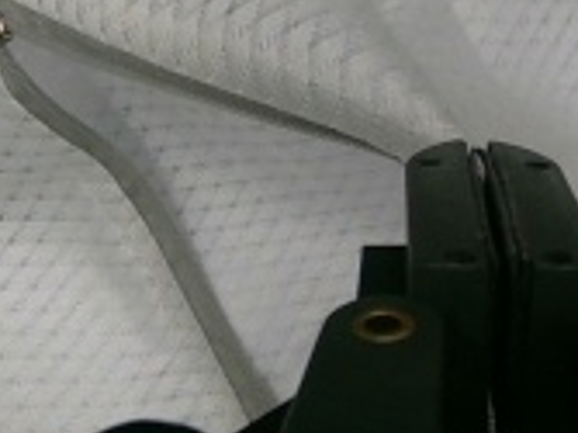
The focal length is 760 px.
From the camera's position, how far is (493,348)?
83mm

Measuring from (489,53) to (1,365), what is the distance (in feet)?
0.544

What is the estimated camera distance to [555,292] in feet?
0.253

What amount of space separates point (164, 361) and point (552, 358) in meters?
0.147

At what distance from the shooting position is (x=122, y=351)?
21.2 cm

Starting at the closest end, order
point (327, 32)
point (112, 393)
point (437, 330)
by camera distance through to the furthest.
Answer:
point (437, 330), point (327, 32), point (112, 393)

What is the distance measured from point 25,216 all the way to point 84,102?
0.036 meters

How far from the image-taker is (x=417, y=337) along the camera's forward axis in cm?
7.1

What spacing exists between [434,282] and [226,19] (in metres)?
0.109

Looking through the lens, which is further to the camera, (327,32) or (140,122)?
(140,122)

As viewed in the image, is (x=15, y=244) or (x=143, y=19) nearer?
(x=143, y=19)

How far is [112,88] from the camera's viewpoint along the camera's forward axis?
22.8 centimetres

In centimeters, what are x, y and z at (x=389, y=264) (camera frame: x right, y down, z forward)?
(1.3, 0.6, 9.4)

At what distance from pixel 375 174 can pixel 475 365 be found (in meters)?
0.144

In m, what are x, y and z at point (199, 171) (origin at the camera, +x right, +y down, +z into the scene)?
(-0.025, -0.013, 0.225)

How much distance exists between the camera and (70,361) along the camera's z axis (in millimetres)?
212

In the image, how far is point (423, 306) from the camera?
0.247ft

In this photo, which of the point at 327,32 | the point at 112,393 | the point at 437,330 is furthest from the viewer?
the point at 112,393

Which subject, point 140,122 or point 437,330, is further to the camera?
point 140,122

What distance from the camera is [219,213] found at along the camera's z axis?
22.3cm

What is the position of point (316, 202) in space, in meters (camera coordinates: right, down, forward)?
(0.009, -0.004, 0.221)

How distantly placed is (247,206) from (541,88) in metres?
0.098

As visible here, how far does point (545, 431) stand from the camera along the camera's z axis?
0.081 m
